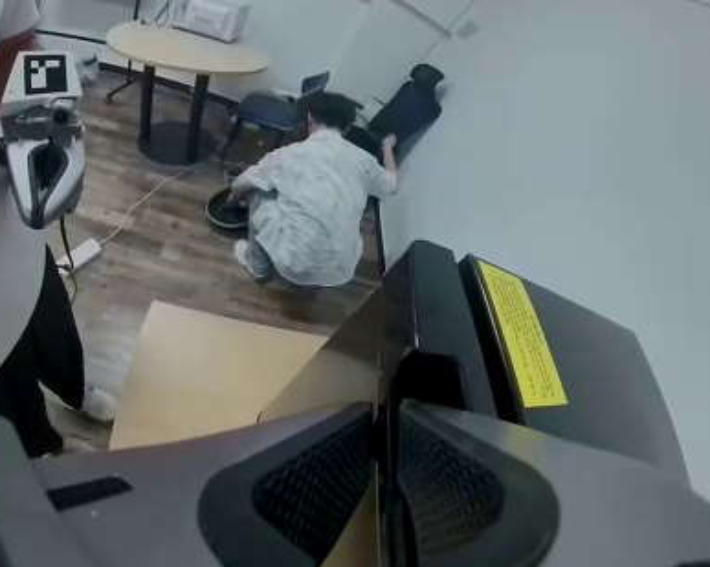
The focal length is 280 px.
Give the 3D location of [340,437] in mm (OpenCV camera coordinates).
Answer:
(-6, 54, 91)

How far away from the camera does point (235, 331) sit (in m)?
0.558

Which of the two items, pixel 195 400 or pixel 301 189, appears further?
pixel 301 189

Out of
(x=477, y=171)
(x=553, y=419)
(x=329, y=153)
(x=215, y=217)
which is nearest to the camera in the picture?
(x=553, y=419)

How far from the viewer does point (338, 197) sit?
1096mm

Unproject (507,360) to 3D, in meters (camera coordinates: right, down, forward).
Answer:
(0.070, 0.037, 0.117)

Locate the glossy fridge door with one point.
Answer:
(349, 344)

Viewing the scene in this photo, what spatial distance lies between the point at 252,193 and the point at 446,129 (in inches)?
50.07

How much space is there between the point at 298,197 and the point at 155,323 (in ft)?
2.418

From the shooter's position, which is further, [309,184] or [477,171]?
[477,171]

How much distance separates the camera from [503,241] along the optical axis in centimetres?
102.3

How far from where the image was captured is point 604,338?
0.585ft

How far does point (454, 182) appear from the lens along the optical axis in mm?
1407

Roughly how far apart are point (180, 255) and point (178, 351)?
1.069 meters

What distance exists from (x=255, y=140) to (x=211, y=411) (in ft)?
7.312

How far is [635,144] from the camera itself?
1.789 feet

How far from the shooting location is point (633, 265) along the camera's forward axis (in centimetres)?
54.5

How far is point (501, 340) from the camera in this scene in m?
0.120
